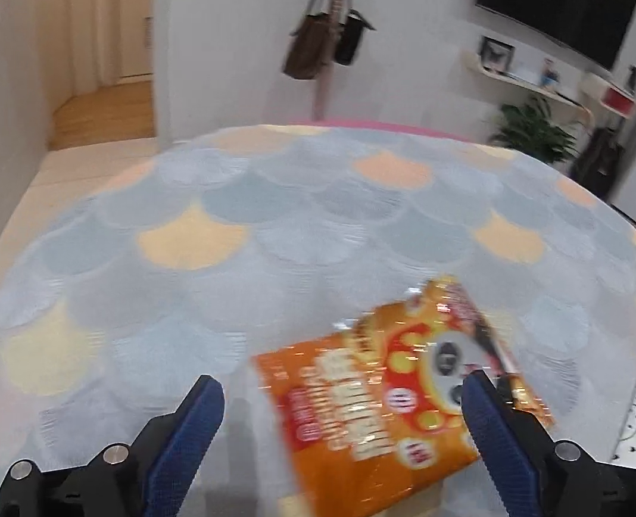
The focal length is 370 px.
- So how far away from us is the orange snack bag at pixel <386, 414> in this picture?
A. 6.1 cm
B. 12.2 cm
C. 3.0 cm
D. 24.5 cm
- B. 12.2 cm
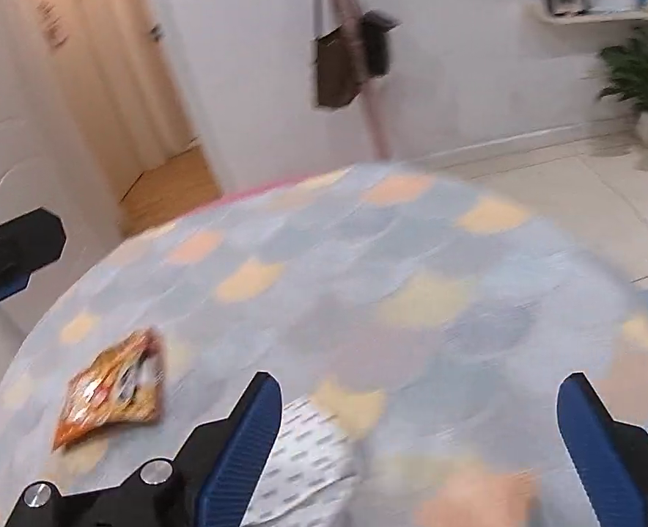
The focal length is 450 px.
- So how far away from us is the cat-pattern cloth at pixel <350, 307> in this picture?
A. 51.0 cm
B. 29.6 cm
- B. 29.6 cm
